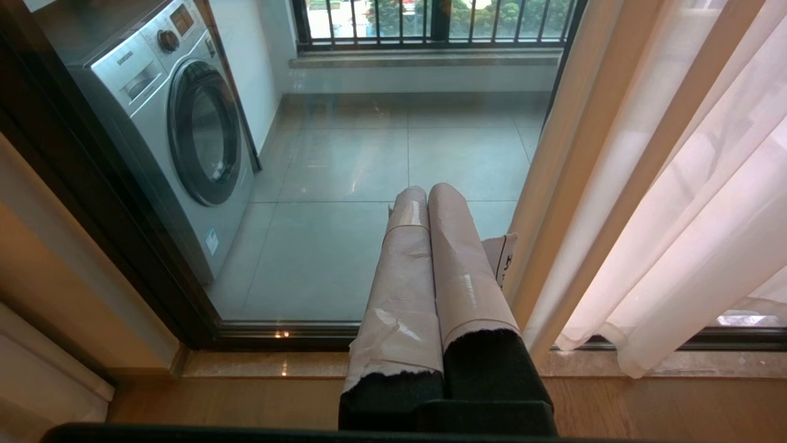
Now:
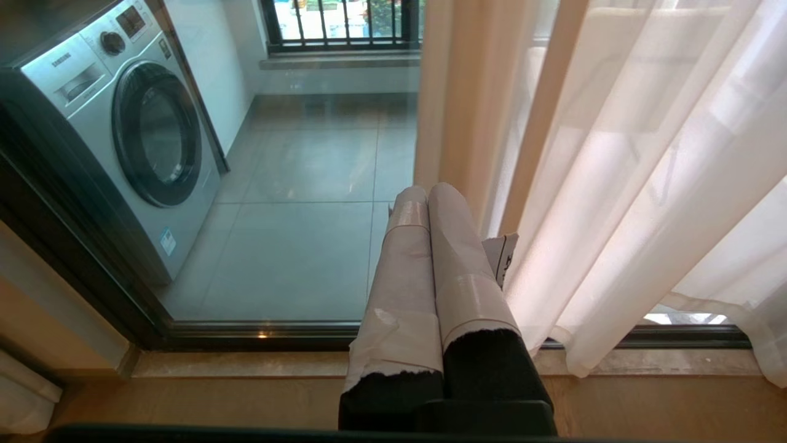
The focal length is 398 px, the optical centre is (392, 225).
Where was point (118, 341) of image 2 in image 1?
[170, 340]
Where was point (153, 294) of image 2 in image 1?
[204, 292]
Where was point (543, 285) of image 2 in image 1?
[606, 285]
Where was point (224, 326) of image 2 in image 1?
[270, 326]
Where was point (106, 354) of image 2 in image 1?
[159, 353]
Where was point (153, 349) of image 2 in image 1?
[200, 349]
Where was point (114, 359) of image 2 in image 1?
[166, 358]
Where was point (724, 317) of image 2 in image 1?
[775, 319]
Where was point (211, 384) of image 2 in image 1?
[260, 385]
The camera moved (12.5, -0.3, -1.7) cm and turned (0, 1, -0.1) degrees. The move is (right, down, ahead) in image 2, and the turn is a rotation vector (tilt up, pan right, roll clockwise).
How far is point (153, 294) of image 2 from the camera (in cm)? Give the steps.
Same point in image 1: (204, 292)
Lens distortion: small
Corrected for the turn = (204, 292) rotated by (0, -1, 0.1) degrees = (195, 292)
Parallax in x = 195 − 153 = 42 px
Pixels from centre = 195 − 392 = -197 px
Depth = (focal length × move right − pixels from centre × move ahead) ÷ parallax = (398 × 12.5 − (-197) × (-1.7)) ÷ 42 = (4975 − 334.9) ÷ 42 = 4640.1 ÷ 42 = 110.5 cm
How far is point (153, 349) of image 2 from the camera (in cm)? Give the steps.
Same point in image 1: (200, 349)
Lens distortion: small
Corrected for the turn = (200, 349) rotated by (0, -1, 0.1) degrees = (191, 350)
Parallax in x = 191 − 153 = 38 px
Pixels from centre = 191 − 392 = -201 px
Depth = (focal length × move right − pixels from centre × move ahead) ÷ parallax = (398 × 12.5 − (-201) × (-1.7)) ÷ 38 = (4975 − 341.7) ÷ 38 = 4633.3 ÷ 38 = 121.9 cm
